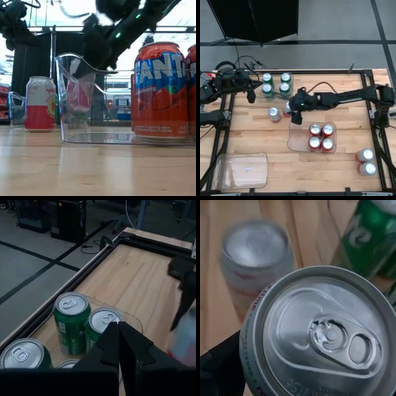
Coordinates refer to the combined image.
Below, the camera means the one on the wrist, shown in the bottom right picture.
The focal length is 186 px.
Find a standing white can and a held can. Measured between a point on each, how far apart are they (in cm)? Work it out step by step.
Standing white can: pixel (255, 251), depth ~ 14.3 cm
Held can: pixel (322, 337), depth ~ 6.5 cm
Difference across the image ~ 6.4 cm
Depth difference = 14.3 - 6.5 = 7.8 cm
Total distance = sqrt(difference across the image**2 + depth difference**2) = sqrt(6.4**2 + 7.8**2) = 10.1 cm
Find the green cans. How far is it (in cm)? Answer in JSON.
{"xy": [388, 228], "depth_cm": 18.2}
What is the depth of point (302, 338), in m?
0.065
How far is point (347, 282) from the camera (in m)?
0.078
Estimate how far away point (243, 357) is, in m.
0.067
